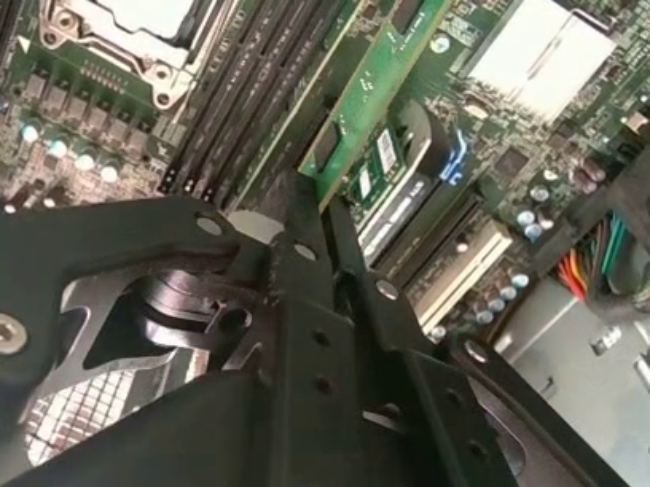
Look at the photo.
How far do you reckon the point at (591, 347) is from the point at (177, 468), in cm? about 25.5 cm
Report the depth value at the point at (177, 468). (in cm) about 7.1 cm
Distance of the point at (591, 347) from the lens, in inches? about 11.3 in
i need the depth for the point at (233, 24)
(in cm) about 26.9 cm
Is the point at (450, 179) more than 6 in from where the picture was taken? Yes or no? yes
